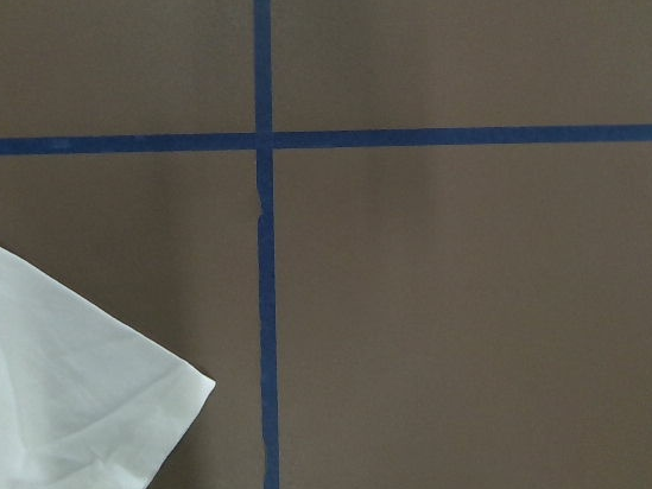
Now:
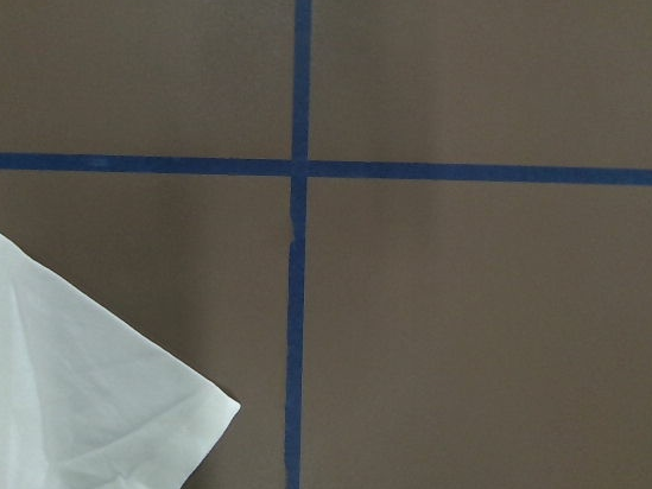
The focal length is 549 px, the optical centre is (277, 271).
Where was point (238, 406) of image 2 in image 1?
[212, 383]
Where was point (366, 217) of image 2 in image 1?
[334, 188]
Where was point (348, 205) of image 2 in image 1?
[315, 177]
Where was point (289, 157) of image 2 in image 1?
[253, 129]
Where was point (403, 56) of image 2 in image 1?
[364, 21]
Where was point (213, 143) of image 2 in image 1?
[174, 119]
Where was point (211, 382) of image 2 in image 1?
[185, 361]
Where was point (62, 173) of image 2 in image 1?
[23, 157]
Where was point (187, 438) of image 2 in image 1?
[163, 418]
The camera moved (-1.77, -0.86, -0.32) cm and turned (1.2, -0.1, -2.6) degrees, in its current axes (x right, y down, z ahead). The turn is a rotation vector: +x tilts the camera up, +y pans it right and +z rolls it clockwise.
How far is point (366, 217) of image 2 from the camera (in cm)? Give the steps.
Same point in image 1: (334, 188)
Lens distortion: small
With the camera's turn undone = (334, 188) rotated by (-1.2, 0.1, 2.6) degrees = (338, 202)
Shift in x = 338 − 366 = -28 px
Pixels from centre = 338 − 277 = 61 px
Depth = (focal length × move right − pixels from centre × move ahead) / shift = (549 × (-1.77) − 61 × (-0.32)) / (-28) = (-971.73 − (-19.52)) / (-28) = -952.21 / (-28) = 34.0 cm
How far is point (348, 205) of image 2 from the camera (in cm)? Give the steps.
Same point in image 1: (315, 177)
Lens distortion: small
With the camera's turn undone = (315, 177) rotated by (-1.2, 0.1, 2.6) degrees = (320, 191)
Shift in x = 320 − 348 = -28 px
Pixels from centre = 320 − 277 = 43 px
Depth = (focal length × move right − pixels from centre × move ahead) / shift = (549 × (-1.77) − 43 × (-0.32)) / (-28) = (-971.73 − (-13.76)) / (-28) = -957.97 / (-28) = 34.2 cm
